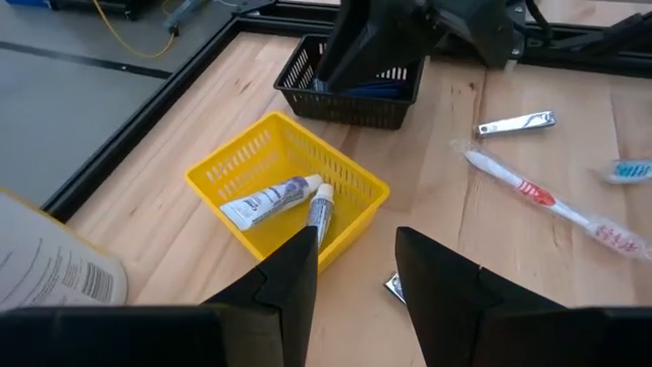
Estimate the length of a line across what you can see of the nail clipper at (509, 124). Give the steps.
Actual size ≈ 7.9 cm
Edge pixels: (477, 130), (554, 117)
Size in the image = sqrt((554 - 477)^2 + (130 - 117)^2) = 78 px
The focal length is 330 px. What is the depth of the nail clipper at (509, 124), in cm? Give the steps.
Depth = focal length * actual size / size in the image = 330 * 7.9 / 78 = 33.4 cm
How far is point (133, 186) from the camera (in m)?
0.367
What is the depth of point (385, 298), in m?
0.269
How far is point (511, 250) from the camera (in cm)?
28.3
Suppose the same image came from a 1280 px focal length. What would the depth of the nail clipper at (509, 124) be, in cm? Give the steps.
Depth = focal length * actual size / size in the image = 1280 * 7.9 / 78 = 129.6 cm
